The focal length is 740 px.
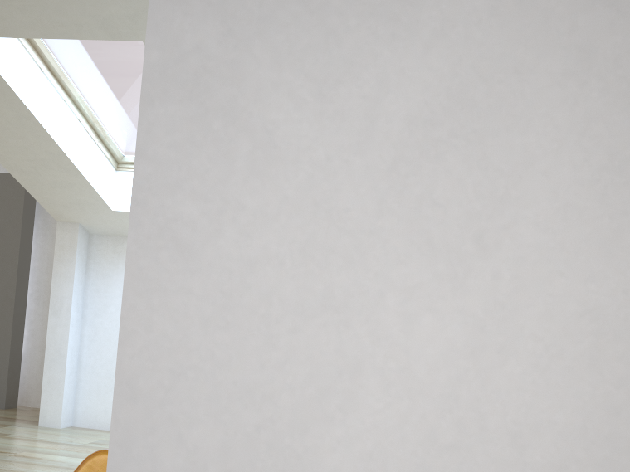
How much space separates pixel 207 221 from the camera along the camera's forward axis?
0.28 metres

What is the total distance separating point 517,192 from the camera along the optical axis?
0.85 ft

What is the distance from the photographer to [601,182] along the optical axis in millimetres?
253

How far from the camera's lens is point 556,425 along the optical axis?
24 cm

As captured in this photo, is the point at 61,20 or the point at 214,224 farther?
the point at 61,20

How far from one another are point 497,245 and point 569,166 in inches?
1.5

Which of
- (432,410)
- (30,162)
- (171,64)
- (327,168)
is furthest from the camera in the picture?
(30,162)

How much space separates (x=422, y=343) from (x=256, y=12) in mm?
139

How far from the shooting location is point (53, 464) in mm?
4701

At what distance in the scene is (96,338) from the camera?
6.39 m

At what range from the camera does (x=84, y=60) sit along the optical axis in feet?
16.8

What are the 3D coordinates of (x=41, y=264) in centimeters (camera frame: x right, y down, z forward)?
(-269, 30, 756)

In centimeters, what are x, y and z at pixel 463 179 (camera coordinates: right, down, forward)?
(5, -2, 26)

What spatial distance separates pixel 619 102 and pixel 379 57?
0.09 metres

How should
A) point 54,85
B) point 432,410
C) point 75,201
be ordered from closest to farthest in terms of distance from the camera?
point 432,410
point 54,85
point 75,201

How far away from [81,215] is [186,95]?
6.24 meters

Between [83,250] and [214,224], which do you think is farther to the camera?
[83,250]

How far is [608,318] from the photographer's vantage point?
9.7 inches

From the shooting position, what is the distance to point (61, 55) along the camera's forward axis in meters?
5.14

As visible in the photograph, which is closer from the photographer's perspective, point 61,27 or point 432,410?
point 432,410

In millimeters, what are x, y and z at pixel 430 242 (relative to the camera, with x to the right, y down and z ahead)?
(41, 2, 264)

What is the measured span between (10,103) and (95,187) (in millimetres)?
983

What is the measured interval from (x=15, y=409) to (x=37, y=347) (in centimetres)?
64
